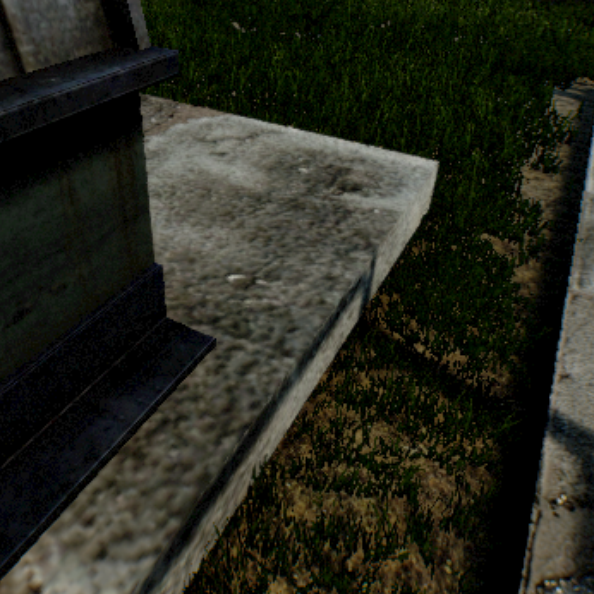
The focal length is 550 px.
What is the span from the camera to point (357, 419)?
3.57 meters

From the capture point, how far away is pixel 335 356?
3822 mm

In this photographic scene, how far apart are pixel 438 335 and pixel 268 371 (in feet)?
5.61

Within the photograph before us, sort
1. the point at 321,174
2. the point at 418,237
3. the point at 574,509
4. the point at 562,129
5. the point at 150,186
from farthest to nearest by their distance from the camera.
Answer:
the point at 562,129
the point at 418,237
the point at 321,174
the point at 150,186
the point at 574,509

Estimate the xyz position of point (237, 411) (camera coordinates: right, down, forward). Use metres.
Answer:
(-0.29, 0.52, 2.67)

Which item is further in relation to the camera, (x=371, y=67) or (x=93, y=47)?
(x=371, y=67)

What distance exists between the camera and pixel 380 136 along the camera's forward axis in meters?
6.63

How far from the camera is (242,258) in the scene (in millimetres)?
3648

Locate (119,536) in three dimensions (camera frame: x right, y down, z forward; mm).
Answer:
(-686, 897, 2170)

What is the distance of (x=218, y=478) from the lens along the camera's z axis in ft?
8.09

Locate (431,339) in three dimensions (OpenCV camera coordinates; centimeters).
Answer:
(97, 28, 420)

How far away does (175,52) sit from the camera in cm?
208

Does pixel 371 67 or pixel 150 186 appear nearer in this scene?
pixel 150 186

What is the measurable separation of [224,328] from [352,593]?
4.52 ft

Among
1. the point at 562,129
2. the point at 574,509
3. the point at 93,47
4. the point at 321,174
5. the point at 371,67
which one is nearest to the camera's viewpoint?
the point at 93,47

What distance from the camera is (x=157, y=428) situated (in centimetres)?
256

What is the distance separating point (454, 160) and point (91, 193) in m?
4.95

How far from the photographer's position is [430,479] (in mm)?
3293

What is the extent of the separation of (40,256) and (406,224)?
123 inches

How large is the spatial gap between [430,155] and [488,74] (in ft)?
12.1

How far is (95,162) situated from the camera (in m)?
2.20

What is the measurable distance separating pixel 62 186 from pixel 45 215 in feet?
0.44

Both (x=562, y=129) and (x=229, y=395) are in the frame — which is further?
(x=562, y=129)
